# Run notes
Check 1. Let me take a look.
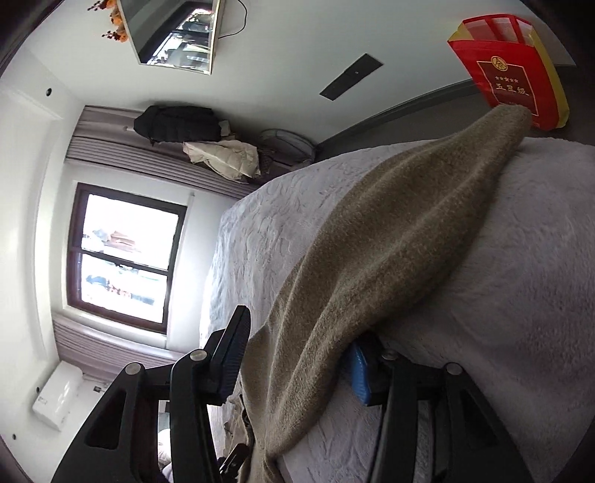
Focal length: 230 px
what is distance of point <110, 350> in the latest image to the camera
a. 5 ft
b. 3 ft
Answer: a
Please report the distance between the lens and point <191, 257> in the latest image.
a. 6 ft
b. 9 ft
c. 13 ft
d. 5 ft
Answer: a
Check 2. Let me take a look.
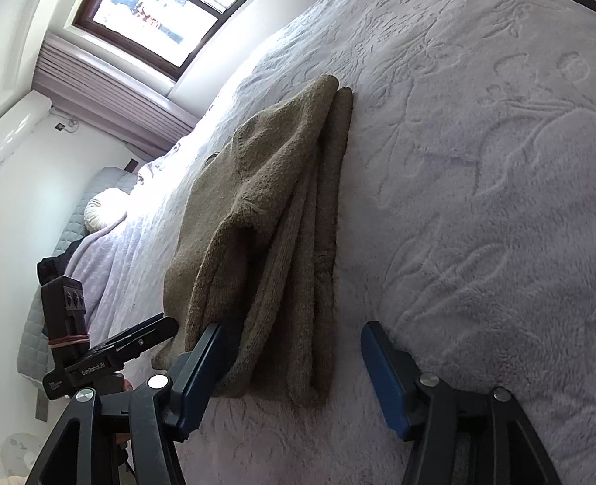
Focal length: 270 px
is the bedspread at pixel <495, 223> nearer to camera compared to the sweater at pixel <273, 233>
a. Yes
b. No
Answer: a
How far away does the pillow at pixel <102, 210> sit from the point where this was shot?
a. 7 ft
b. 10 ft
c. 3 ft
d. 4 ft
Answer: d
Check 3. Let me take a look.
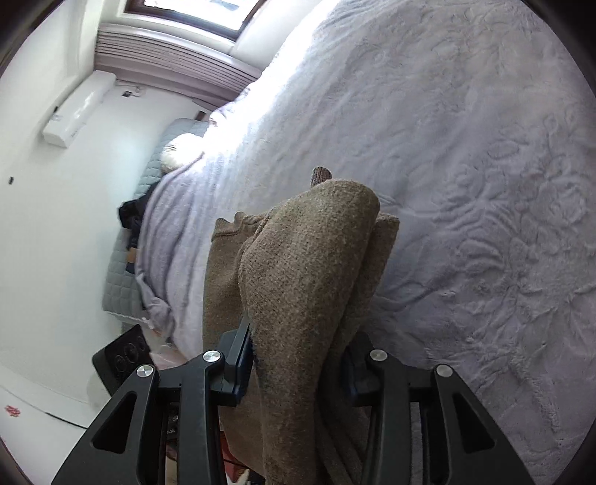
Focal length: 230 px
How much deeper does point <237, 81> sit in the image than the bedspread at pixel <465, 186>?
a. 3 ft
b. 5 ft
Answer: b
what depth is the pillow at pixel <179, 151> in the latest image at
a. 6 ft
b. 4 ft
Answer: b
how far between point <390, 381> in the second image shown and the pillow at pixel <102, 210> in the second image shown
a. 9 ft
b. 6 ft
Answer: b
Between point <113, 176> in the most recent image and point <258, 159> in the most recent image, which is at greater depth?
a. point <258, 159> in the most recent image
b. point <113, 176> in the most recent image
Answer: b
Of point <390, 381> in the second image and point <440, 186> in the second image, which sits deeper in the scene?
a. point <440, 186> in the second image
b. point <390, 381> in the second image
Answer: a
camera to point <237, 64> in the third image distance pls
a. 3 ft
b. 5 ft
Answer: b
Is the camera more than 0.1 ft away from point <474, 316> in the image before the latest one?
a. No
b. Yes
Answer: b
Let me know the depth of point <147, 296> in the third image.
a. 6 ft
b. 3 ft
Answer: b
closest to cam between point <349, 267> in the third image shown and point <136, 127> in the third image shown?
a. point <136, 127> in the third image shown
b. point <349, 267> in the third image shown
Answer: b
